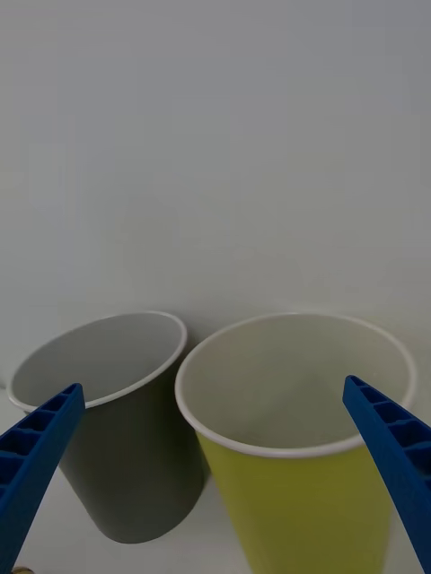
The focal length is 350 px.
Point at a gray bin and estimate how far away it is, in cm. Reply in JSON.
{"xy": [126, 448], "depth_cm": 35.6}
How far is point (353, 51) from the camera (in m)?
0.31
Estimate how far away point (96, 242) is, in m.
0.53
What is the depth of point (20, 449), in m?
0.11
